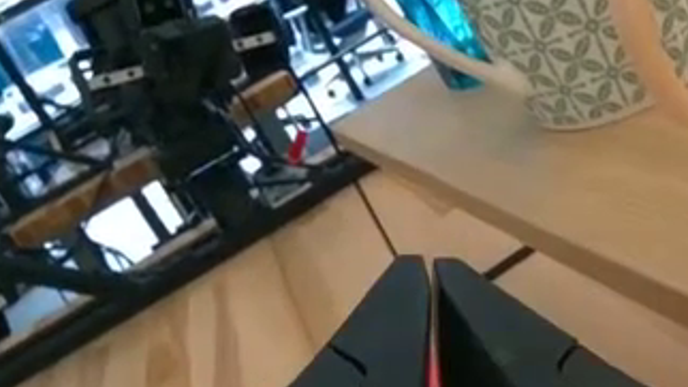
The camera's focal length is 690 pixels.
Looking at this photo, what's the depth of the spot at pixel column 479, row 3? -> 22.0 centimeters from the camera.
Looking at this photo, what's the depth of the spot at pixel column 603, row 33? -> 20.7 centimeters from the camera.
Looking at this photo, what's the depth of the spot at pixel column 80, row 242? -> 176.4 centimeters from the camera.
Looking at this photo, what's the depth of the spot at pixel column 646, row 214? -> 17.3 centimeters from the camera.
